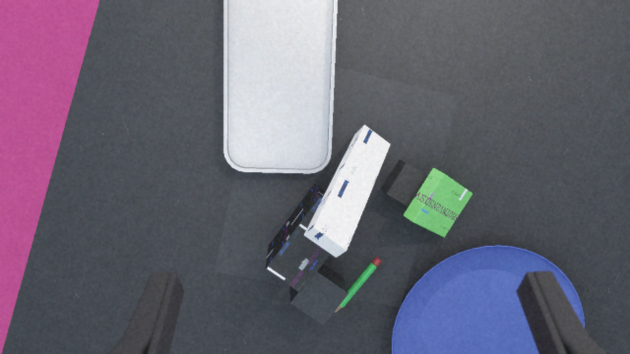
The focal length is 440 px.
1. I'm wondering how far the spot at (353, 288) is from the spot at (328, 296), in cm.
5.6
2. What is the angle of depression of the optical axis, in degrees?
80
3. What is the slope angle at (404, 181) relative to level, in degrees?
0
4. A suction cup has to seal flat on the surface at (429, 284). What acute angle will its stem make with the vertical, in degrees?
21
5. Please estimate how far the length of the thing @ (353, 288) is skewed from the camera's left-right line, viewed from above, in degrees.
51
